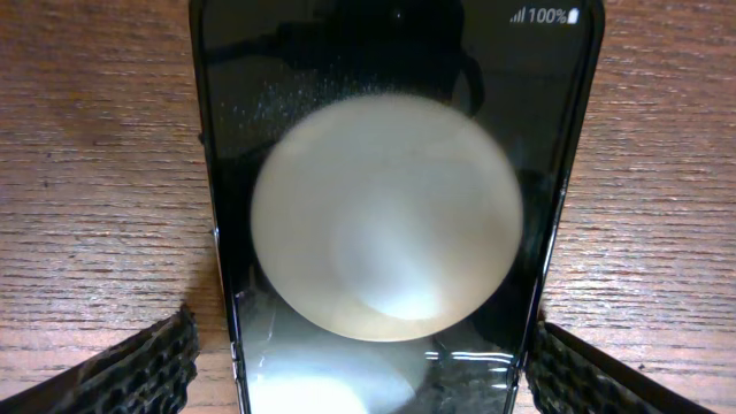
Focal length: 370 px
[request] am i left of the black rectangular smartphone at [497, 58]
[reply] Yes
[request] Approach-axis distance from fingertips to the black rectangular smartphone, please. I need it in centimeters.
[reply] 0.5 cm
[request] how far is the black rectangular smartphone off the gripper line vertically in the hand cam
I need it in centimeters.
[reply] 6.7 cm up
